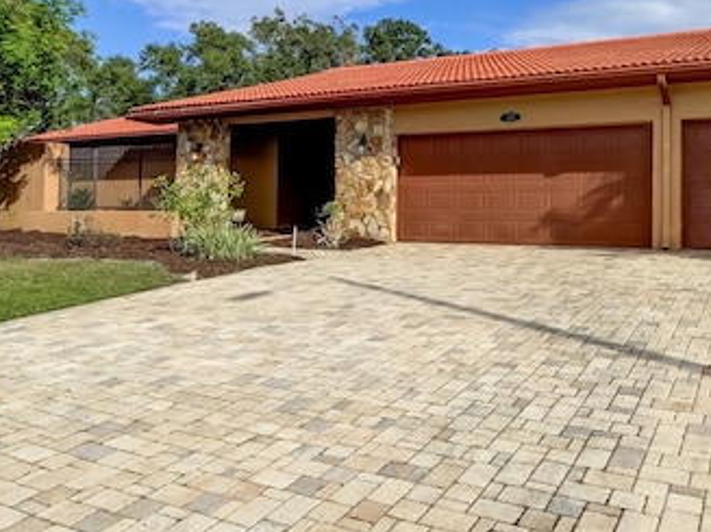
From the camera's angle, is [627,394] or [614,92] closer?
[627,394]

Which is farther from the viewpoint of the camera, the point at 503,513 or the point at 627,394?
the point at 627,394

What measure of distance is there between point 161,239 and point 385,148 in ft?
16.8

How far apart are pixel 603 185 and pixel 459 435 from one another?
862cm

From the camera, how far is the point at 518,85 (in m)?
10.9

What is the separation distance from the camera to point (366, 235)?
13307mm

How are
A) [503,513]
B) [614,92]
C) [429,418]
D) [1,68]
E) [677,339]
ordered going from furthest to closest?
1. [1,68]
2. [614,92]
3. [677,339]
4. [429,418]
5. [503,513]

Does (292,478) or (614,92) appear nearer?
(292,478)

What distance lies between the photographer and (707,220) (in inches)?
397

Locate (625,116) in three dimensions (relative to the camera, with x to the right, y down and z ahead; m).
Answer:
(4.65, -2.58, 10.56)

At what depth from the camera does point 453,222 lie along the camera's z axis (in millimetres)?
12432

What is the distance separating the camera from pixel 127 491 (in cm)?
314

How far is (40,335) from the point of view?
6.20 meters

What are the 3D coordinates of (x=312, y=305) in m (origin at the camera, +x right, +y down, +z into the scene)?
(-0.43, 0.39, 7.08)

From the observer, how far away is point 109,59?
37.4 meters

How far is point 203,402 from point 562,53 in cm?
1210

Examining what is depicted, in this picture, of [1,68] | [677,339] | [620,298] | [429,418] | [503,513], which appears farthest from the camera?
[1,68]

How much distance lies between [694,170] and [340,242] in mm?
6648

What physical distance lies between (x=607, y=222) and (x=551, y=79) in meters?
2.68

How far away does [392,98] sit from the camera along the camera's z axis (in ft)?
40.9

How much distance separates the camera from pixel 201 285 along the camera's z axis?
8.56 metres

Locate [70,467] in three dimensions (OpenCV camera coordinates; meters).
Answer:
(-1.34, 0.95, 3.44)

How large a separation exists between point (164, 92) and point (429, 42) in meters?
15.9
